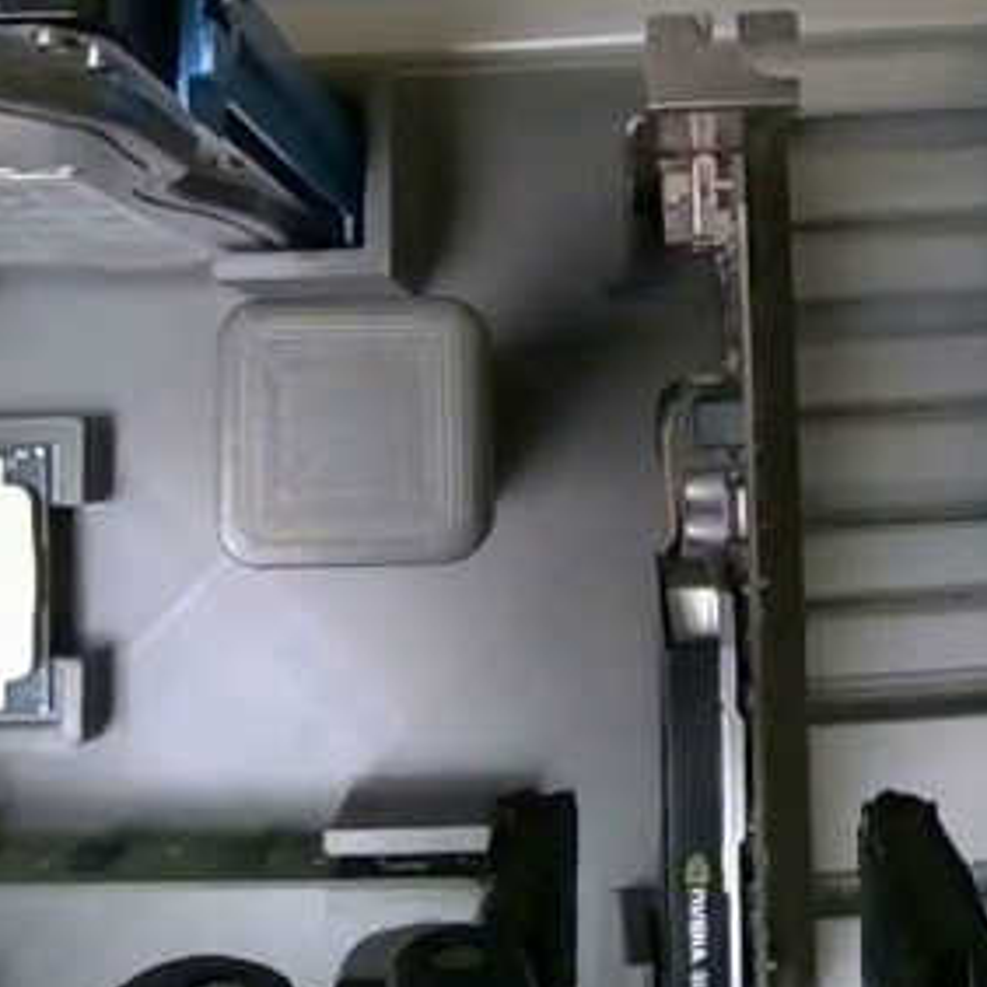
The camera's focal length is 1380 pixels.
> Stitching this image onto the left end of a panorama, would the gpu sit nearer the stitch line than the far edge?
yes
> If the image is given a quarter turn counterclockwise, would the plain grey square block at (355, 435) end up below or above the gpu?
below
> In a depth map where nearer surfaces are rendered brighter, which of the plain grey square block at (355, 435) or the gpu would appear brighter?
the plain grey square block
